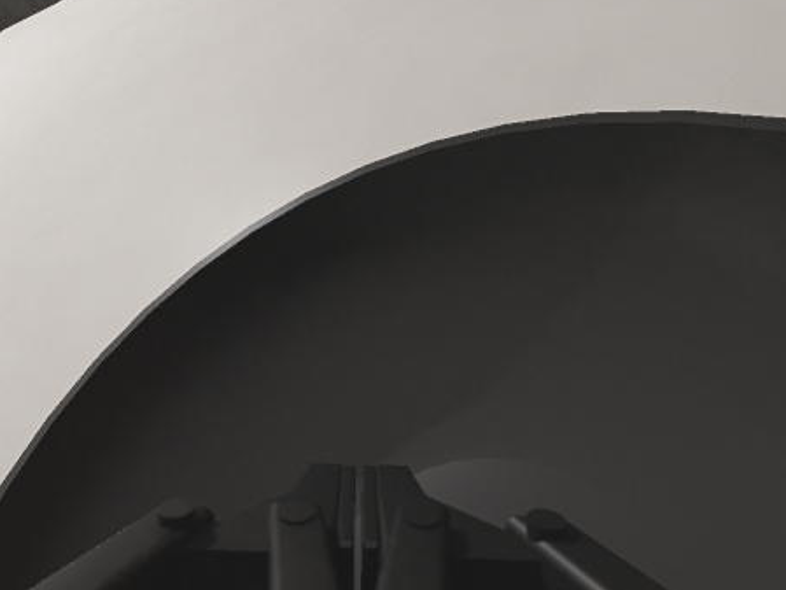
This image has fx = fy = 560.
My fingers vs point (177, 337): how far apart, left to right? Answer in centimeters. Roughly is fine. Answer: 4 to the left
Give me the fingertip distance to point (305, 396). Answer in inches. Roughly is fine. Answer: 2
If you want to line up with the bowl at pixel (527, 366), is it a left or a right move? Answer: right
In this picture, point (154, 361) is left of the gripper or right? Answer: left
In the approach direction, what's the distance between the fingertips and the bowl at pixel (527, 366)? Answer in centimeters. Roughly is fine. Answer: 4
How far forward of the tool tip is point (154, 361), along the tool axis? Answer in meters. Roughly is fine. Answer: 0.05
